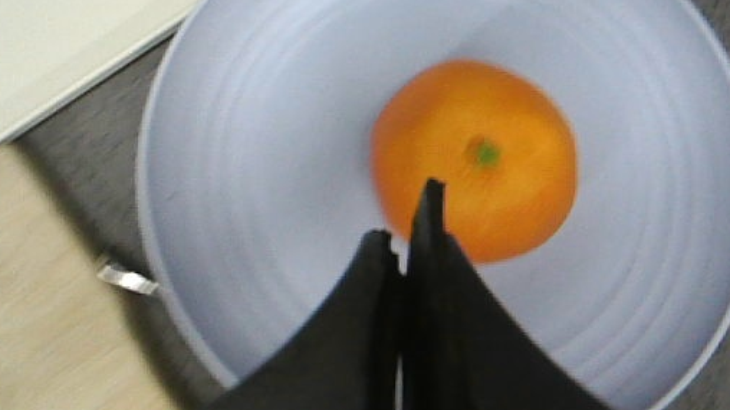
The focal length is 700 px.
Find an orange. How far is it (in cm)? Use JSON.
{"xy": [470, 125], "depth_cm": 22.6}
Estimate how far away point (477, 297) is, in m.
0.095
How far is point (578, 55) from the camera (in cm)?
29.0
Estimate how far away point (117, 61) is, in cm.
28.1
